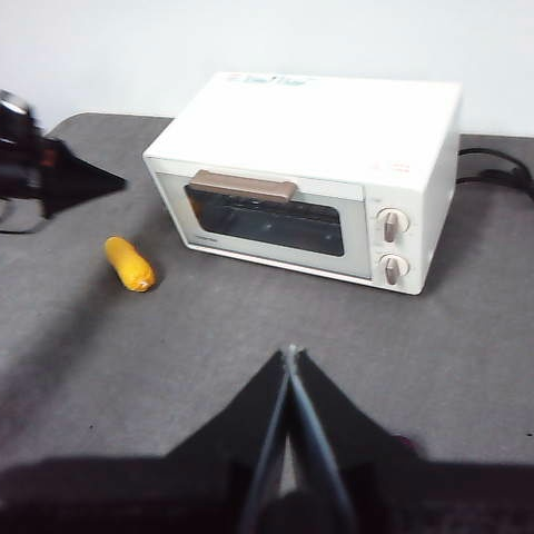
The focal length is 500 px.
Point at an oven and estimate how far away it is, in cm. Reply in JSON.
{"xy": [307, 167], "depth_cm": 56.2}
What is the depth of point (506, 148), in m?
0.844
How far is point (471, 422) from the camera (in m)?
0.551
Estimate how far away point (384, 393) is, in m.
0.588
